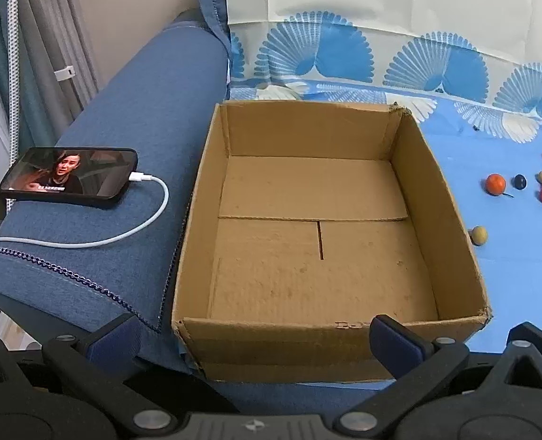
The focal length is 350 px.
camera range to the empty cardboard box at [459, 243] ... 32.9 cm
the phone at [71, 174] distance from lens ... 32.3 cm
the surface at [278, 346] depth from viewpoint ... 28.5 cm
